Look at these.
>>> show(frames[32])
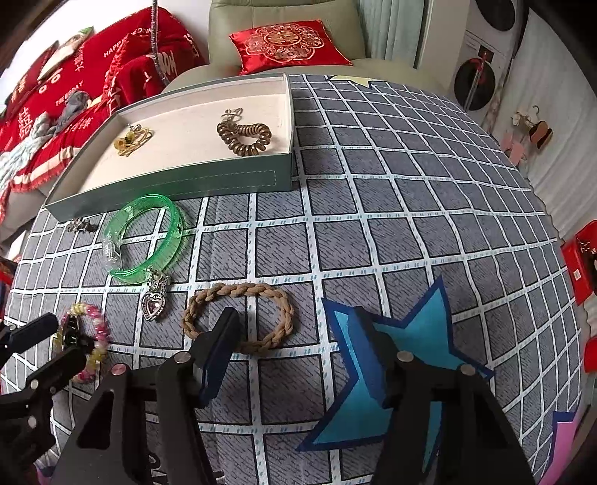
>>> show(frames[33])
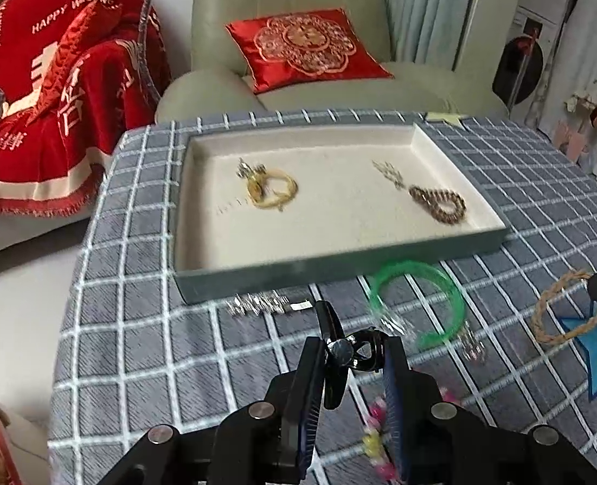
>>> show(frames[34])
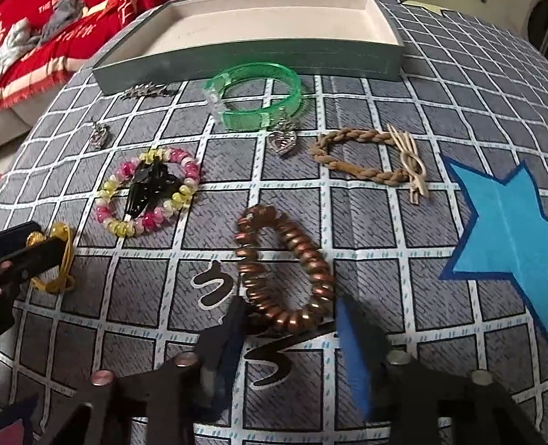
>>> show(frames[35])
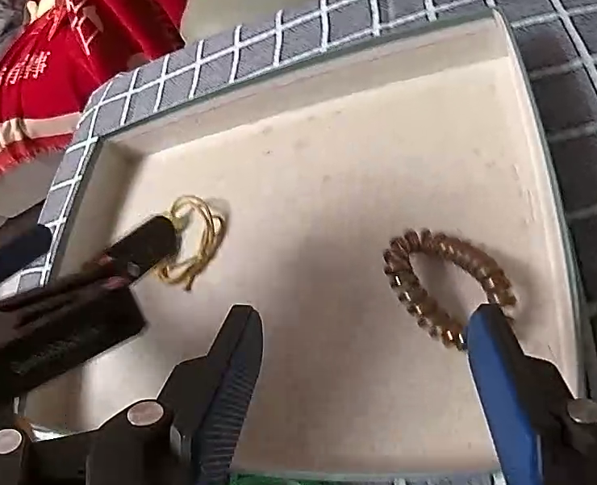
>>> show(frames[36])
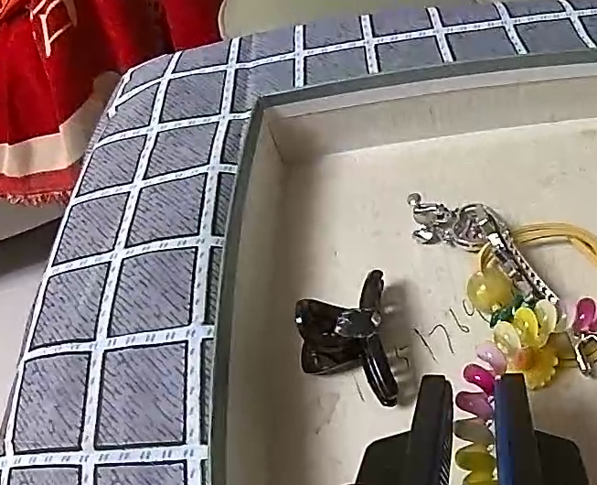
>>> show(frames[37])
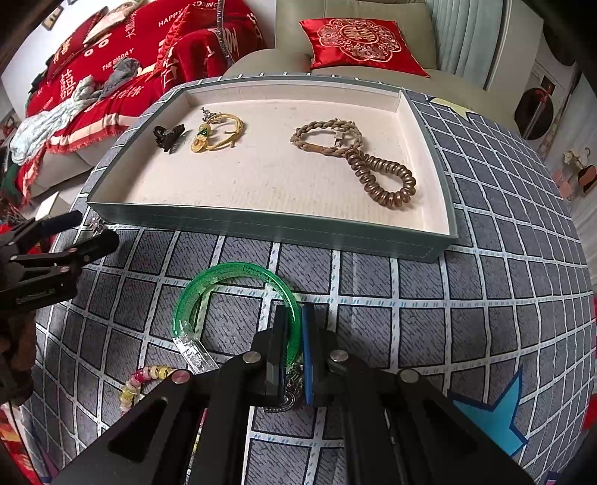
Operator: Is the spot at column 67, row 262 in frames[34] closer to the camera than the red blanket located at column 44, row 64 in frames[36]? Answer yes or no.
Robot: Yes.
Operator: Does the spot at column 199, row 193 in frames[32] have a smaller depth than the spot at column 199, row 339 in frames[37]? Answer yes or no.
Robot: No.
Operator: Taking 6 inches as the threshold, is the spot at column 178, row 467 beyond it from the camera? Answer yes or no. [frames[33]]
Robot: No.
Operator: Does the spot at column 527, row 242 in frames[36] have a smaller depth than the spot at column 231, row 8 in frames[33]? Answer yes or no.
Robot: Yes.
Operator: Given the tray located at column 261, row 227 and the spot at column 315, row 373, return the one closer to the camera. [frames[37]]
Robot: spot at column 315, row 373
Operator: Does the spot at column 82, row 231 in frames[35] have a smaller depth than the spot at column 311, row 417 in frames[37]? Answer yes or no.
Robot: No.
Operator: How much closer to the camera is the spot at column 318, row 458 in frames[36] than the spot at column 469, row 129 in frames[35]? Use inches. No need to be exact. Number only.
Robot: 3
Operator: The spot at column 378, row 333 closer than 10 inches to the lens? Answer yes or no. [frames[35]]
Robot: Yes.
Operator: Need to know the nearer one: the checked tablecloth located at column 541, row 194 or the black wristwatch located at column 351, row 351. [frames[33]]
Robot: black wristwatch
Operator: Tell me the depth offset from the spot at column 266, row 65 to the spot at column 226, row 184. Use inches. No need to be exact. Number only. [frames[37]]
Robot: -12
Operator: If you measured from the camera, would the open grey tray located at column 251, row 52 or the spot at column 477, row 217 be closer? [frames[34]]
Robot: spot at column 477, row 217
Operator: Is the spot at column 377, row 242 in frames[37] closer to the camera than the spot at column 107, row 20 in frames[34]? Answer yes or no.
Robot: Yes.
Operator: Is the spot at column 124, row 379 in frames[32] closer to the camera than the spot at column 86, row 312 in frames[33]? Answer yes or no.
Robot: Yes.
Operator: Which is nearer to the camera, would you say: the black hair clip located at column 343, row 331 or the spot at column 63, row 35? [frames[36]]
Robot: black hair clip located at column 343, row 331
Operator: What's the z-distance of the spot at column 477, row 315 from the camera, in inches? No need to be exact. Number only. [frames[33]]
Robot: 9
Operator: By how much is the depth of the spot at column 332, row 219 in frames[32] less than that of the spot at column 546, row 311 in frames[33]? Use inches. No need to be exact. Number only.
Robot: 3
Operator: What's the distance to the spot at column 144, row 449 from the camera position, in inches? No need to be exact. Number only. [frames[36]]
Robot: 7
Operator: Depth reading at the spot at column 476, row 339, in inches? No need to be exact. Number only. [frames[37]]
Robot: 4
